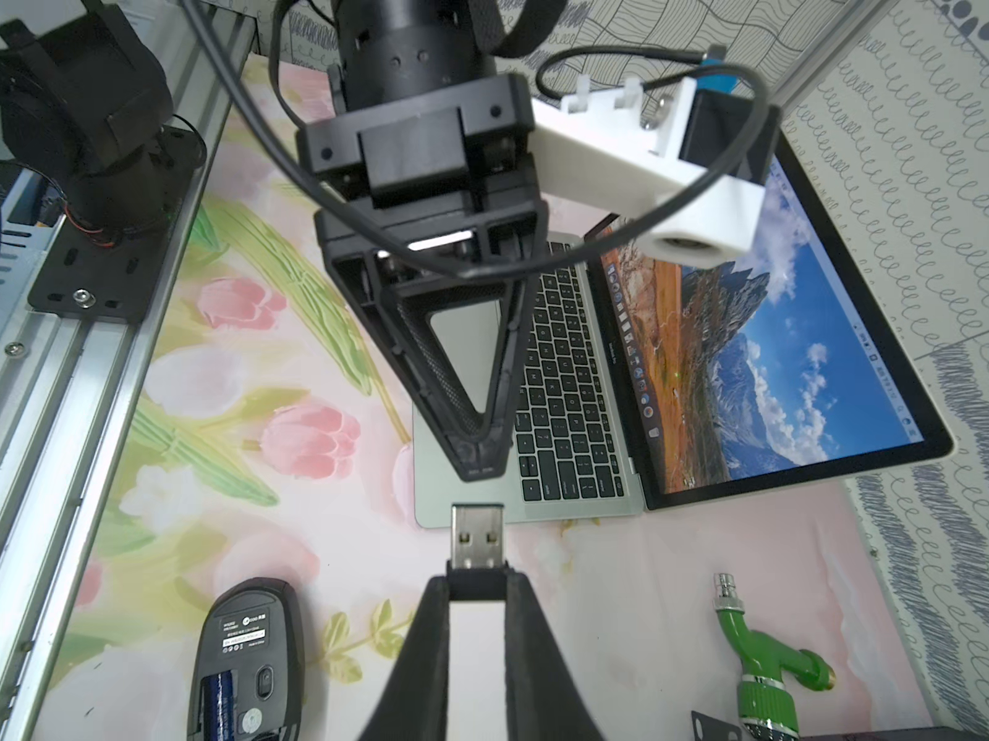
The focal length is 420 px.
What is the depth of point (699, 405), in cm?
36.3
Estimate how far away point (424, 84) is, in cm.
12.6
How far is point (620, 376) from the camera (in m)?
0.432
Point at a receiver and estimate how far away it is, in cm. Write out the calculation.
Position in the image: (479, 536)
Endpoints: (452, 537), (503, 536)
Span in pixels = √((503 - 452)² + (537 - 536)²) = 51 px
True span ≈ 1.2 cm
Depth = focal length · true span / span in pixels = 420 · 1.2 / 51 = 9.9 cm
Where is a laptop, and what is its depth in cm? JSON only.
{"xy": [784, 371], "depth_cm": 31.5}
